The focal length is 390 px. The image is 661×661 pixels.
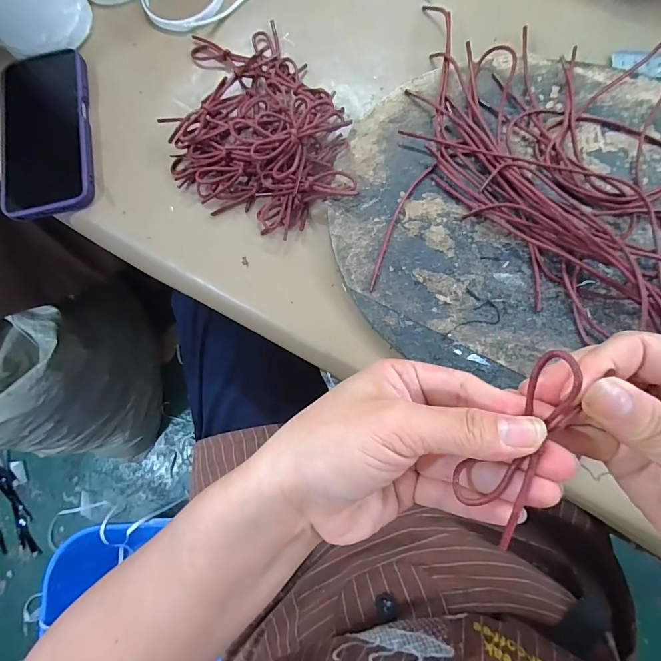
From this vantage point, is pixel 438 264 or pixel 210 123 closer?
pixel 438 264

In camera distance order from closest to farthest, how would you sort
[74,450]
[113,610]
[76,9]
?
[113,610] < [76,9] < [74,450]

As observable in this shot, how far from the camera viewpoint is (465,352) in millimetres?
281

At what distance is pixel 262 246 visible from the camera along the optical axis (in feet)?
1.06

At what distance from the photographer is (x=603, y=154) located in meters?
0.30

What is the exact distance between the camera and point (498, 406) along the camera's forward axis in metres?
0.17

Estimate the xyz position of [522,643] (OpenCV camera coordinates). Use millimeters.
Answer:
(121, 198, 247)

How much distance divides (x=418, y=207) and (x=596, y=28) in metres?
0.22

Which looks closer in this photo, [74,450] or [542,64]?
[542,64]

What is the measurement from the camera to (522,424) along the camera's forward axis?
0.500ft

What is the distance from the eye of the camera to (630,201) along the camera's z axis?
27.7 cm

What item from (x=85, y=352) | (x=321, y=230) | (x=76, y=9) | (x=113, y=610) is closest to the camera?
(x=113, y=610)

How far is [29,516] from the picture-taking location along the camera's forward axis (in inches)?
37.97

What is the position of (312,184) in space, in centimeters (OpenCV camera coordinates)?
(-1.4, -11.4, 30.5)

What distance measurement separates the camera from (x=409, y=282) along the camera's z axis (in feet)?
0.96

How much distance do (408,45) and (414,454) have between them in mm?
357

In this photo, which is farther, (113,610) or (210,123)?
(210,123)

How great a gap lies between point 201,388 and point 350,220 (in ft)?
0.74

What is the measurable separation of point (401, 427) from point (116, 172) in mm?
338

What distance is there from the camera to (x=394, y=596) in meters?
0.28

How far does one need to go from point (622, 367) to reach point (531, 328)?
126 millimetres

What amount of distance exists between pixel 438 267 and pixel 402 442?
178 mm

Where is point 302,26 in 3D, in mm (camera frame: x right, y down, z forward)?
(-26, -277, 355)
